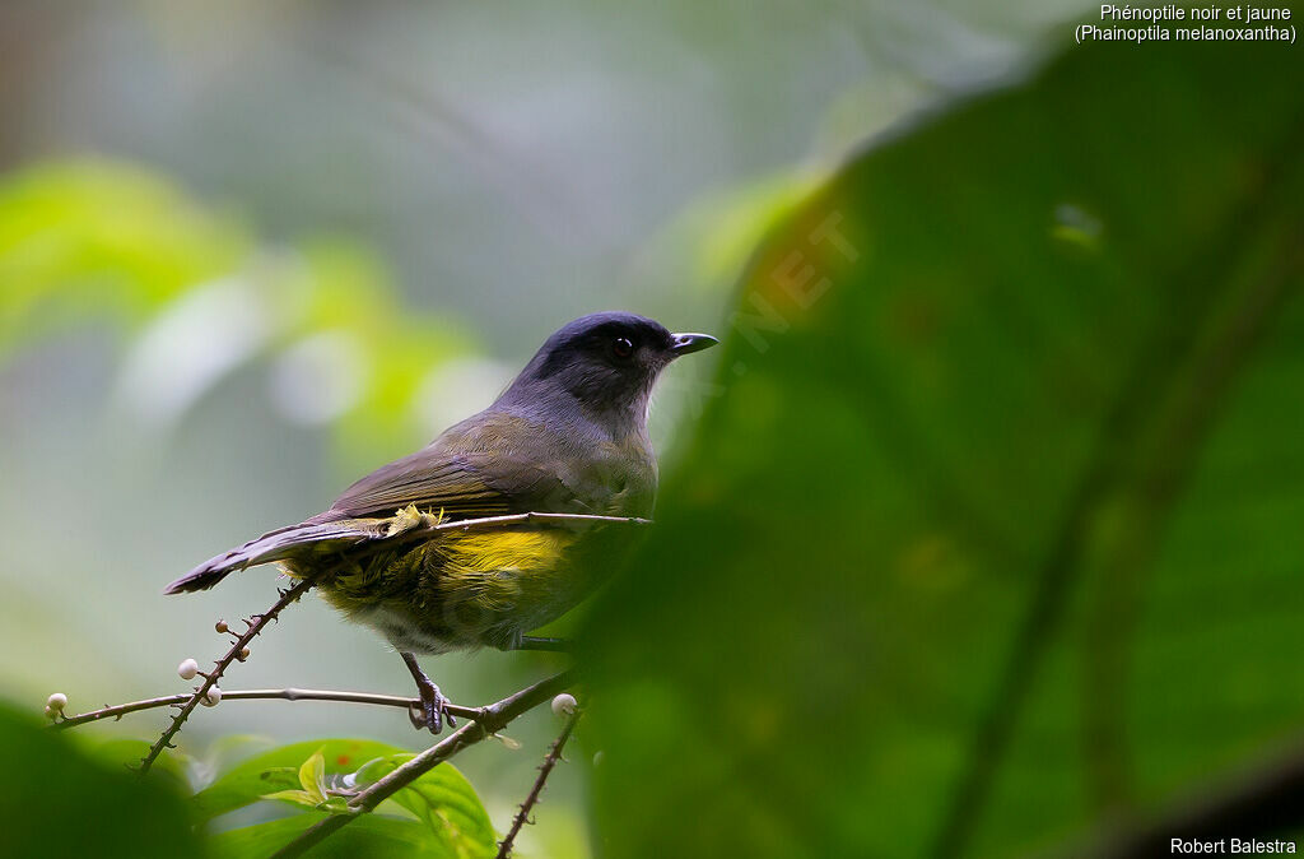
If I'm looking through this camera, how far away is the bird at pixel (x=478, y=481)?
61.2 cm
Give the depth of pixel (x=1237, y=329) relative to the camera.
31.7 cm
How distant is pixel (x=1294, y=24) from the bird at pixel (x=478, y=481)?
35.6 cm
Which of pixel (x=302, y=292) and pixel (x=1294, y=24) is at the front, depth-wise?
Pixel (x=1294, y=24)
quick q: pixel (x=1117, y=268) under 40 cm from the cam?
Yes
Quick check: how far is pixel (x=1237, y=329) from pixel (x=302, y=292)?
57.3 cm
